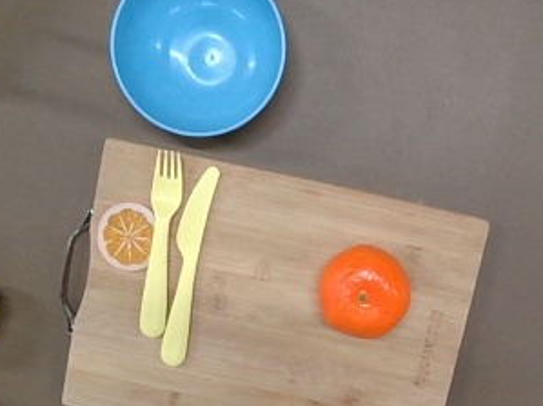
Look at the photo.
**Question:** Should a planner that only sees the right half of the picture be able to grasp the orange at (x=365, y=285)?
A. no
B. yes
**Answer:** B. yes

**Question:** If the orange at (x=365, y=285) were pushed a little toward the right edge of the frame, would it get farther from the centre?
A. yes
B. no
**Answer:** A. yes

